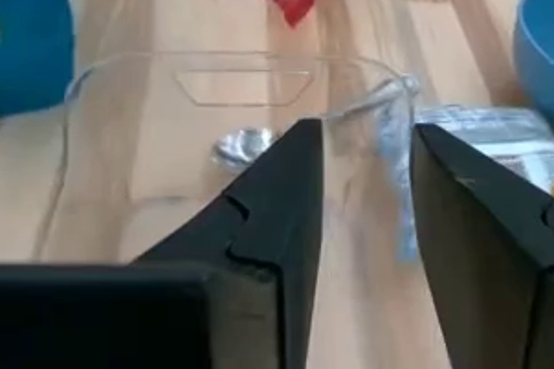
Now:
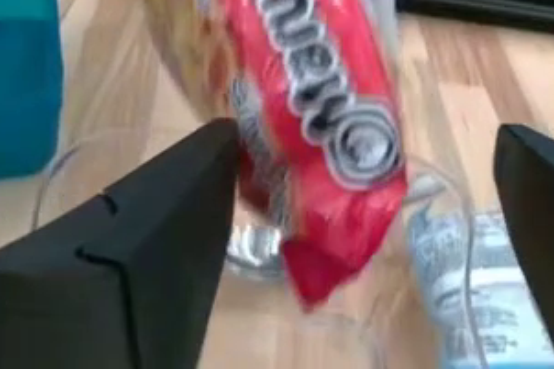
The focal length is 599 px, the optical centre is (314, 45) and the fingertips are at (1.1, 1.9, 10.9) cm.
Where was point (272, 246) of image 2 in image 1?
[262, 145]
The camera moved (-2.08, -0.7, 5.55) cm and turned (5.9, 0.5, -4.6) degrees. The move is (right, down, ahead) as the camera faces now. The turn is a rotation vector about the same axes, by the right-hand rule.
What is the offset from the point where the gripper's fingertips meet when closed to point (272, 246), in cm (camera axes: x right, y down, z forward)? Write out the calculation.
Match in image 1: (262, 145)
Lens distortion: small
Without the rotation = (262, 145) rotated by (-5.9, -0.5, 4.6) degrees = (245, 205)
Disparity in y = 205 − 246 = -41 px
Pixels from centre = 205 − 45 = 160 px
Depth = (focal length × move down − pixels from centre × move ahead) / disparity = (599 × (-0.7) − 160 × 5.55) / (-41) = (-419.3 − 888) / (-41) = -1307.3 / (-41) = 31.9 cm
Right of the camera = (x − centre x) × depth / focal length = (272 − 314) × 31.9 / 599 = -2.2 cm
Down from the camera = (y − centre y) × depth / focal length = (246 − 45) × 31.9 / 599 = 10.7 cm
Offset = (right, down, depth) − fingertips = (-2.2, 10.7, 31.9) − (1.1, 1.9, 10.9) = (-3.3, 8.8, 21.0) cm
Would closing now pinch that exact spot? no
